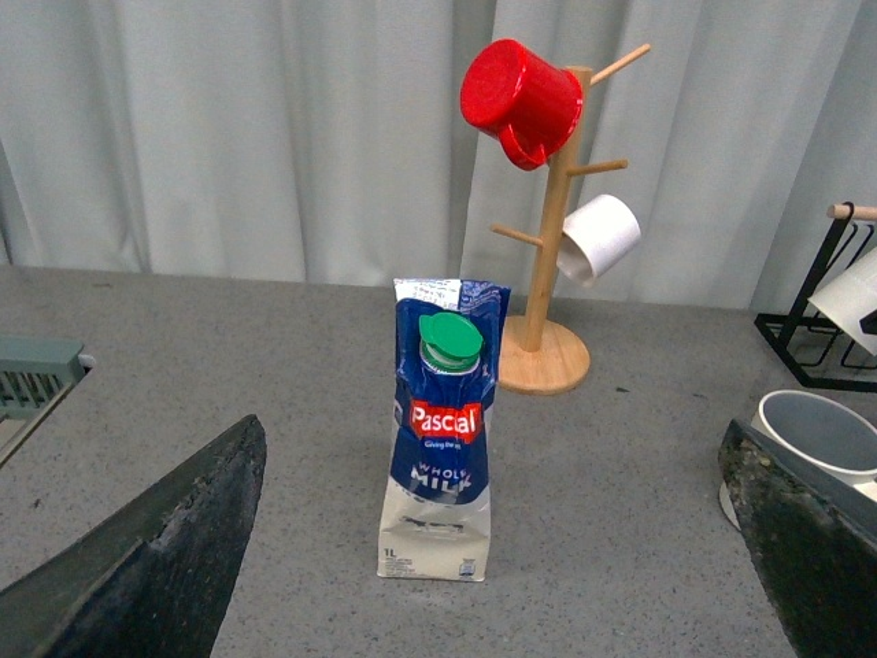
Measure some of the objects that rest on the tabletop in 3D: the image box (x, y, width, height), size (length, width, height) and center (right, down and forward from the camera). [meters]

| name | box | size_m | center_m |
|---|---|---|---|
| blue milk carton | [378, 280, 132, 301] | [0.074, 0.068, 0.203] | [-0.001, 0.081, 0.332] |

